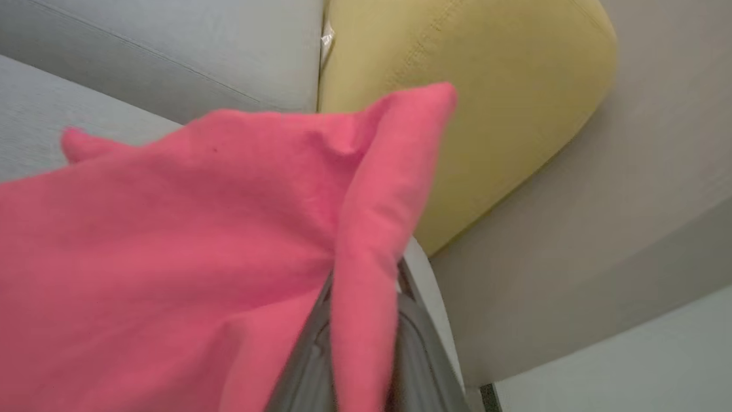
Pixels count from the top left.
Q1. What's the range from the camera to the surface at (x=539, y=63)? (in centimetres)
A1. It's roughly 38.7 cm from the lens.

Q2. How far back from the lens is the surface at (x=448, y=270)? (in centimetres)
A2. About 63.8 cm.

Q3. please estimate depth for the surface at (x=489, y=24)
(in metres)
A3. Roughly 0.366 m.

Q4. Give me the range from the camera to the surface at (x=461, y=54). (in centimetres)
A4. The surface at (x=461, y=54) sits about 38.2 cm away.

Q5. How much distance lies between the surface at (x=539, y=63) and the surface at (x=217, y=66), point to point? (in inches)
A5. It comes to 16.7 in.

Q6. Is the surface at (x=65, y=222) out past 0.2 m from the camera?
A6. No

